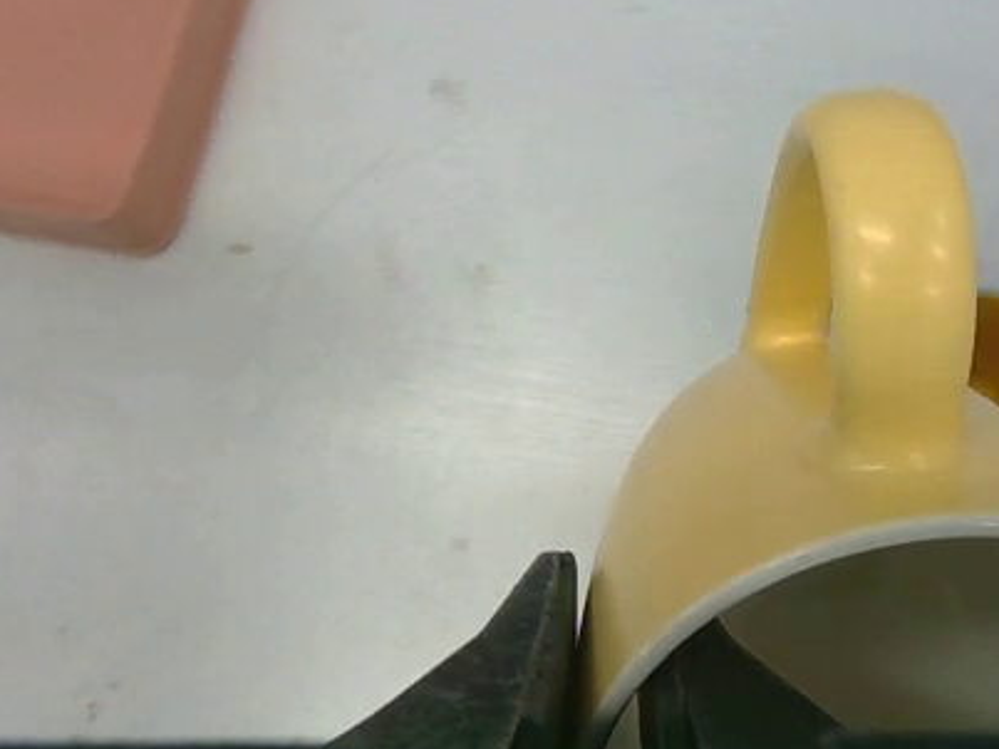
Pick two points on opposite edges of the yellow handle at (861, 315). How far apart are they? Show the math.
Real size ≈ 3.8 cm
Opposite edges: (845, 453), (888, 93)
Size in the image = sqrt((888 - 845)^2 + (453 - 93)^2) = 363 px
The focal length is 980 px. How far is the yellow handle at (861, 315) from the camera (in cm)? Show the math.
Distance = focal length * real size / size in the image = 980 * 3.8 / 363 = 10.3 cm
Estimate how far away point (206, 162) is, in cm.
48.9
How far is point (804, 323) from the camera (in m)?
0.156
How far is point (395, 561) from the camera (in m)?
0.466
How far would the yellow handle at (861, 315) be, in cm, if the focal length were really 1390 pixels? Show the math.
Distance = focal length * real size / size in the image = 1390 * 3.8 / 363 = 14.6 cm
